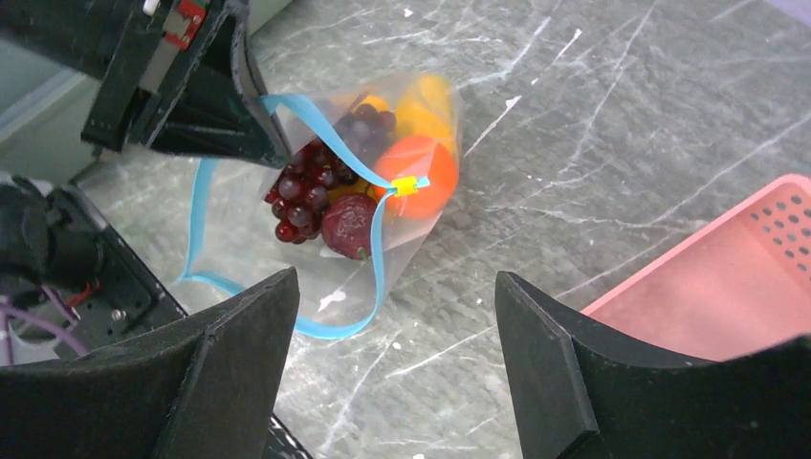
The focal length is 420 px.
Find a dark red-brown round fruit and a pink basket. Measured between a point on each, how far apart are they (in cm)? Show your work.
Dark red-brown round fruit: pixel (350, 212), depth ~ 34.8 cm
Pink basket: pixel (713, 303), depth ~ 39.9 cm
Difference in the image plane ~ 35.6 cm
Depth difference = 39.9 - 34.8 = 5.1 cm
Total distance = sqrt(difference in the image plane**2 + depth difference**2) = sqrt(35.6**2 + 5.1**2) = 36.0 cm
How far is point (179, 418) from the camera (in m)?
0.074
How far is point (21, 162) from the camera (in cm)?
43.3
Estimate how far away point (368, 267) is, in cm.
44.2
